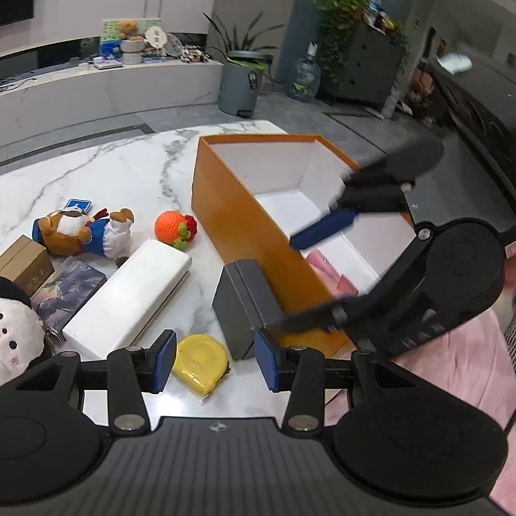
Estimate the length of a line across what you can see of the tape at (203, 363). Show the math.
Actual span ~ 5.2 cm
Opposite edges: (182, 383), (217, 340)
Span in pixels = sqrt((217 - 182)**2 + (383 - 340)**2) = 55 px
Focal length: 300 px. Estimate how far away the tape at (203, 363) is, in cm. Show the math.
Depth = focal length * actual span / span in pixels = 300 * 5.2 / 55 = 28.4 cm
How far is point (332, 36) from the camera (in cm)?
185.4
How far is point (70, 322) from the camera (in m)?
0.252
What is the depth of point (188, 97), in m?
1.640
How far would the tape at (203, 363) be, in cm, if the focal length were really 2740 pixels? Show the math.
Depth = focal length * actual span / span in pixels = 2740 * 5.2 / 55 = 259.1 cm
